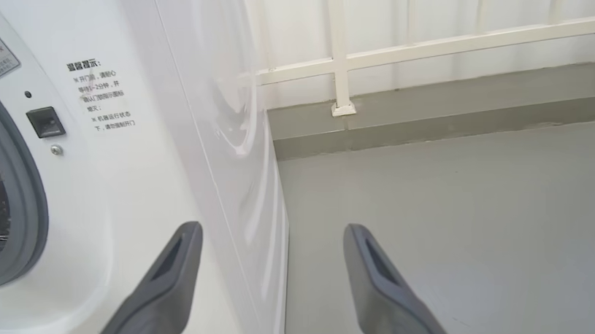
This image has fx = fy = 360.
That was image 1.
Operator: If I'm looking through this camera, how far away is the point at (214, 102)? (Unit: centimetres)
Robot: Depth: 32.7 centimeters.
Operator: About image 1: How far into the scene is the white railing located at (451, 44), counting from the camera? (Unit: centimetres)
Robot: The white railing located at (451, 44) sits about 97.4 centimeters away.
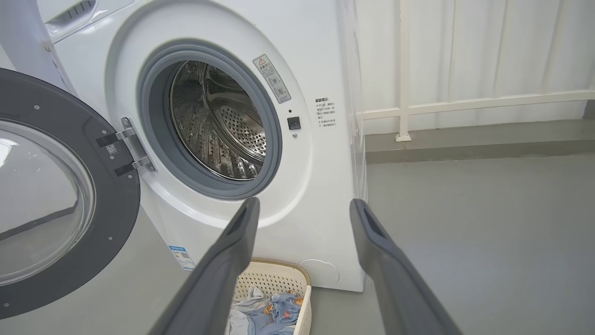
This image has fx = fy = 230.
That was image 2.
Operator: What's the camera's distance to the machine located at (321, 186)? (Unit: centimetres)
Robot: Around 42.7 centimeters.
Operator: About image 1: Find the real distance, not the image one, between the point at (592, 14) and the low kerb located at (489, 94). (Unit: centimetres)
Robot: ~29.7 centimeters
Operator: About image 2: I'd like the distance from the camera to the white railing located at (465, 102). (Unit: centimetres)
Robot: 97.0 centimeters or so.
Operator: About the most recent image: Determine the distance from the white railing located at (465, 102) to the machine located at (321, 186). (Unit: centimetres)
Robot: I'd say 93.1 centimeters.
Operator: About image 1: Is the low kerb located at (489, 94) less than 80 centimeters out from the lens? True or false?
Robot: False.
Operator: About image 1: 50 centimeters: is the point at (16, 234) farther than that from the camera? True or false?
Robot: False.
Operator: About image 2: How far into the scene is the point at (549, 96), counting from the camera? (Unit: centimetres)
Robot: I'd say 86.2 centimeters.
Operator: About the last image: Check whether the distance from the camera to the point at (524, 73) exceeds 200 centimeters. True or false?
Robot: False.
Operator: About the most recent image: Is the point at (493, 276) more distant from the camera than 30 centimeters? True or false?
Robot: True.
